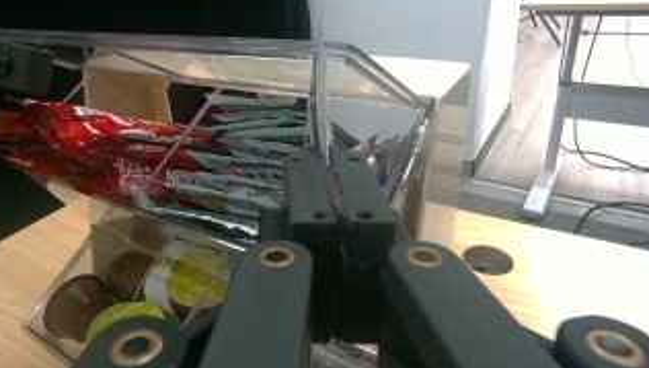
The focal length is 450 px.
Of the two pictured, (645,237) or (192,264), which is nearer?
(192,264)

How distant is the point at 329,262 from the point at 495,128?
227.2 cm

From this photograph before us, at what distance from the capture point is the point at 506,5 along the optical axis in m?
1.84

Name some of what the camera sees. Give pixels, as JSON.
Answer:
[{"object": "thin white packet", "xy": [321, 87]}]

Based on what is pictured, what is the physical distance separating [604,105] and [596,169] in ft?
1.14

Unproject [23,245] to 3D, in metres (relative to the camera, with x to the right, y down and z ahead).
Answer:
(-0.385, 0.080, 0.542)

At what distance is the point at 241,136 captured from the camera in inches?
10.07

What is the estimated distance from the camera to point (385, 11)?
1761 mm

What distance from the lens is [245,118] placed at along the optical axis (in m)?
0.25

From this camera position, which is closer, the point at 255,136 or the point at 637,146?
the point at 255,136

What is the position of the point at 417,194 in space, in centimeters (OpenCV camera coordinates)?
(4.2, 0.4, 21.2)

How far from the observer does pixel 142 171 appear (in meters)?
0.23

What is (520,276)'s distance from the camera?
0.47 meters

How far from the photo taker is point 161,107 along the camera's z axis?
38.2 cm

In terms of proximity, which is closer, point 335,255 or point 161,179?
point 335,255

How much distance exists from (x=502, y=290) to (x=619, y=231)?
141.3 cm

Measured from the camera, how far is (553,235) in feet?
1.73

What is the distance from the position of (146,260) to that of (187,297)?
66 millimetres
